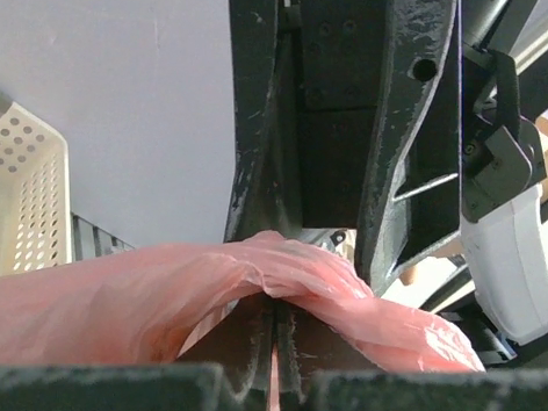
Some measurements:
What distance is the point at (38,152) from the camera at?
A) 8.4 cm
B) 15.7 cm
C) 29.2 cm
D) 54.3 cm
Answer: D) 54.3 cm
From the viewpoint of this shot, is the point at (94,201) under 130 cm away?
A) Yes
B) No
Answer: A) Yes
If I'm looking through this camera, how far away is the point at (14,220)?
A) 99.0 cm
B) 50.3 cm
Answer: B) 50.3 cm
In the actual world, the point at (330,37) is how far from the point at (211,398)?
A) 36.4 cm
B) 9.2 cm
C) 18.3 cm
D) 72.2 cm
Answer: C) 18.3 cm
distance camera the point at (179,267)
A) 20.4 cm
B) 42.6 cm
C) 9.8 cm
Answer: C) 9.8 cm
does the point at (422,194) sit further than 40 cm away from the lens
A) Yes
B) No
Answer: B) No
